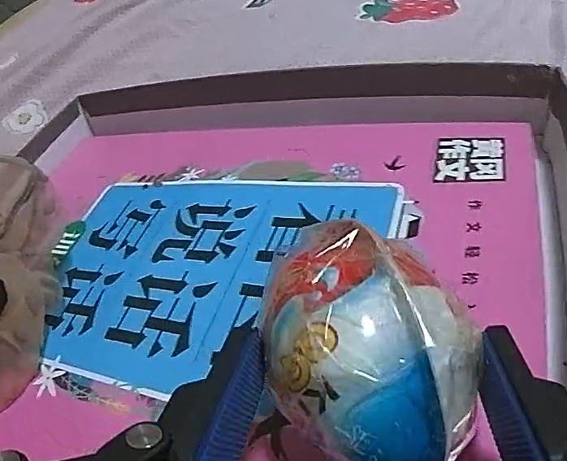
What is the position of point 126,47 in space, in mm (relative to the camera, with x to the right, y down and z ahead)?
(-147, -161, 416)

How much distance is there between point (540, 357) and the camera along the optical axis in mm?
133

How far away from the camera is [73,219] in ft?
0.851

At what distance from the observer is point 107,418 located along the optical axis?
0.525ft

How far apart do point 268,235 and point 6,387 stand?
129 mm

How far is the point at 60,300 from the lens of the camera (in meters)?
0.209

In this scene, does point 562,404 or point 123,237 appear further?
point 123,237

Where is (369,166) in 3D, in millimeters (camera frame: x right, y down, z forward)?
(39, -29, 224)

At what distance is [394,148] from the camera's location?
0.228 meters

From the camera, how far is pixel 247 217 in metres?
0.219

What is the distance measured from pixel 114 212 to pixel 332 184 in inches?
4.58

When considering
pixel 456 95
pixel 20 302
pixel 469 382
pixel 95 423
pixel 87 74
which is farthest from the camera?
pixel 87 74

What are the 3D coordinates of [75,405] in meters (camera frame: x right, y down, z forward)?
(-0.080, 0.064, 0.168)

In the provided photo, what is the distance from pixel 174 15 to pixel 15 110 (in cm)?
17.5

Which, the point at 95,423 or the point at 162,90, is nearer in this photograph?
the point at 95,423

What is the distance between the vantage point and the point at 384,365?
0.095 m

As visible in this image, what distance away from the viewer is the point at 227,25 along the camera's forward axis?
0.398 m

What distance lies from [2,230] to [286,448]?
0.151m

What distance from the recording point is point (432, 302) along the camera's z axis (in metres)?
0.103

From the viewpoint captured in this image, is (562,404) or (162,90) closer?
(562,404)

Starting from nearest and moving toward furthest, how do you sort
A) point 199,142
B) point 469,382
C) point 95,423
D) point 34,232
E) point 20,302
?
point 469,382
point 95,423
point 20,302
point 34,232
point 199,142

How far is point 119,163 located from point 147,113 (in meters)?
0.038

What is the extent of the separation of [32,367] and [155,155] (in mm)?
143
